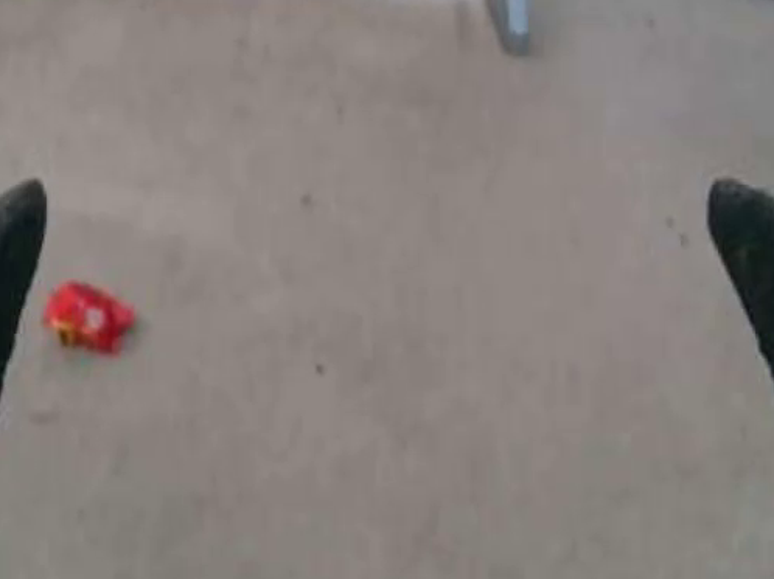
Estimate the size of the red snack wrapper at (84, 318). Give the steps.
Real size ≈ 6.3 cm
Endpoints: (48, 300), (122, 337)
Apparent size = sqrt((122 - 48)^2 + (337 - 300)^2) = 83 px
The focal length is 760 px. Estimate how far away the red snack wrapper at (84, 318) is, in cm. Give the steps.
Depth = focal length * real size / apparent size = 760 * 6.3 / 83 = 57.7 cm
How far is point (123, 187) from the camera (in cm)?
75.8
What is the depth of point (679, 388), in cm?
62.0
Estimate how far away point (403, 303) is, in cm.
66.9
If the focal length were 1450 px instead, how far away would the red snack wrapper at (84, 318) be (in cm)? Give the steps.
Depth = focal length * real size / apparent size = 1450 * 6.3 / 83 = 110.1 cm
